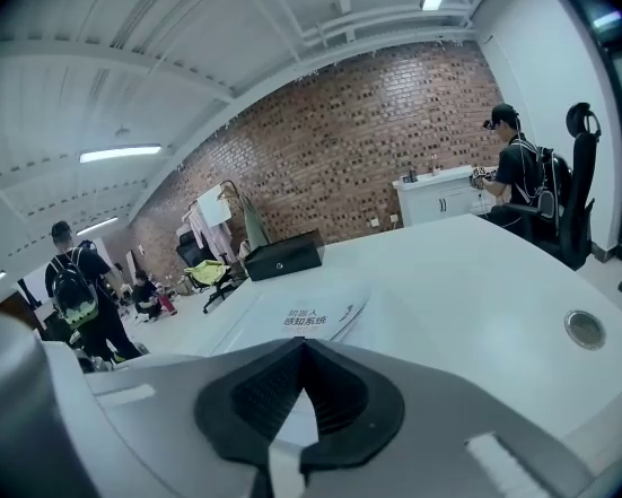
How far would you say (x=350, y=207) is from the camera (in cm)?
209.8

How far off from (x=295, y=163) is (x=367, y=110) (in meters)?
1.08

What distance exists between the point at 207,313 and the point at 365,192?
2701 mm

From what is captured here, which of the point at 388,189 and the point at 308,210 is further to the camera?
the point at 308,210

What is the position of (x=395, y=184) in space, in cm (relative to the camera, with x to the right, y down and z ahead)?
(96.0, -73.3, 176.4)

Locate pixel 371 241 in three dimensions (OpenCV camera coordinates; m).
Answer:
(0.195, -0.026, 0.529)

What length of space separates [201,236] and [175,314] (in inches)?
62.57

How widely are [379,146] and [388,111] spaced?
17.09 inches

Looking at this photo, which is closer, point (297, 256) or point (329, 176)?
point (297, 256)

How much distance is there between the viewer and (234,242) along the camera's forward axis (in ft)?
9.11

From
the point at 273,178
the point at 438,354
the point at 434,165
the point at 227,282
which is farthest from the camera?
the point at 227,282

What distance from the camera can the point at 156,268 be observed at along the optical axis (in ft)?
13.29

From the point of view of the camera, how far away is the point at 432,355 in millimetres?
152

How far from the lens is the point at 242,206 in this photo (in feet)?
6.76

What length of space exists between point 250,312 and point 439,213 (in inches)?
71.17

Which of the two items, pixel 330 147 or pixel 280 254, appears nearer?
pixel 280 254

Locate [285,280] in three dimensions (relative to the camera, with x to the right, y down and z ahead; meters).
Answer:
(-0.073, 0.089, 0.470)

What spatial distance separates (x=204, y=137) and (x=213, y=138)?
0.18 m

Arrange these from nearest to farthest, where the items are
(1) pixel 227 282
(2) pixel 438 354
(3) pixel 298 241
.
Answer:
(2) pixel 438 354 → (3) pixel 298 241 → (1) pixel 227 282

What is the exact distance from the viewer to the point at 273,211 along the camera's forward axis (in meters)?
2.40

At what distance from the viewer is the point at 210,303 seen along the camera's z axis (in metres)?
2.25

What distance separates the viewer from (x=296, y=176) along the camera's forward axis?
6.966 ft

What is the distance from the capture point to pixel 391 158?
68.88 inches
